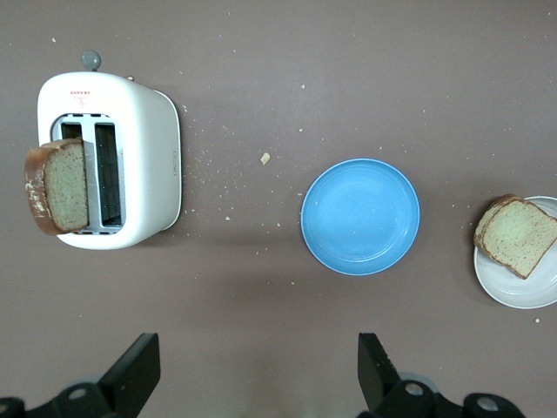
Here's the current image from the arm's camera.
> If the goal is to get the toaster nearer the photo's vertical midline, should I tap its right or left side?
Left
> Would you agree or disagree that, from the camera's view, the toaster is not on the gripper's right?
Agree
